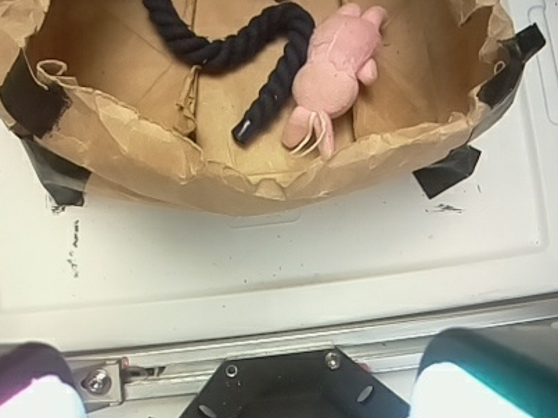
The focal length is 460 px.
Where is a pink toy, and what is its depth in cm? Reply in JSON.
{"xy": [345, 42], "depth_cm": 25.6}
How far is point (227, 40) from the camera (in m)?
0.280
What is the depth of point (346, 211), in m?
0.286
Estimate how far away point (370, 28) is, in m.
0.257
